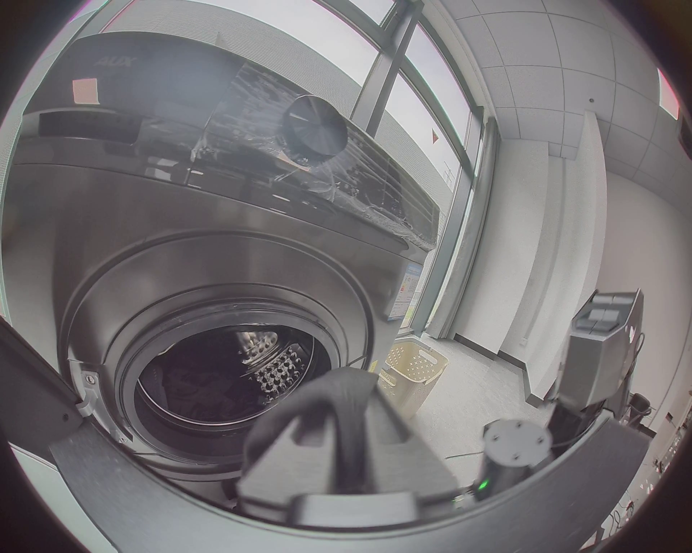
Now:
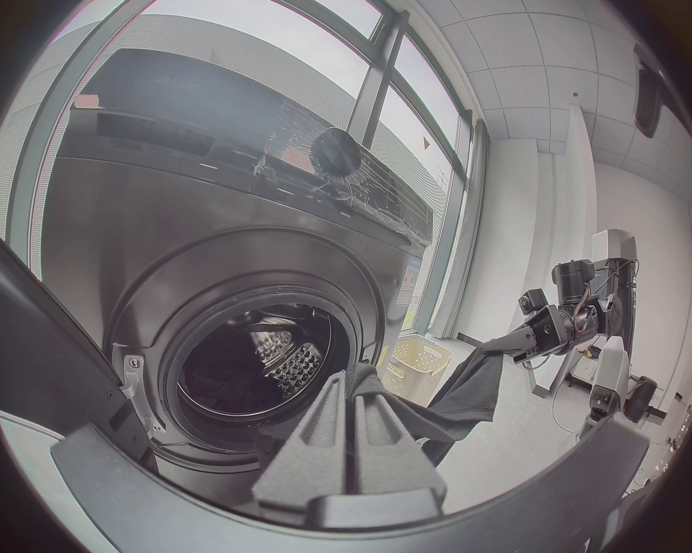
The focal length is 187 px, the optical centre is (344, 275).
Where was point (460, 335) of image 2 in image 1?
[457, 336]
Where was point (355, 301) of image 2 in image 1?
[338, 316]
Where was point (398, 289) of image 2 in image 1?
[393, 300]
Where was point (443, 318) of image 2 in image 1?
[441, 318]
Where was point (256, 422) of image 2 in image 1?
[231, 432]
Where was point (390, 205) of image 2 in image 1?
[387, 201]
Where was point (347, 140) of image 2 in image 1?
[328, 112]
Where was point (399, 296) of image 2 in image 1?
[394, 308]
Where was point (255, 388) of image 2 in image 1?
[233, 394]
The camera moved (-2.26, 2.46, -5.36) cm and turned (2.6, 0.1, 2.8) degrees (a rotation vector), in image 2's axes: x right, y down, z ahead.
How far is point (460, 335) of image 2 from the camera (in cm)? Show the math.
In image 1: (457, 336)
Lens distortion: too large to triangulate
Estimated depth ≈ 208.5 cm
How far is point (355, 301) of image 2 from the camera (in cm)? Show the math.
In image 1: (338, 316)
Lens distortion: small
With the camera's turn undone = (338, 316) rotated by (-2.6, -0.1, -2.8) degrees = (340, 325)
Parallax in y = 325 - 301 = 24 px
Pixels from centre = 325 - 275 = 50 px
Depth = (focal length · move down - pixels from centre · move ahead) / parallax = (187 · 2.46 - 50 · (-5.36)) / 24 = (460.02 - (-268)) / 24 = 728.02 / 24 = 30.3 cm
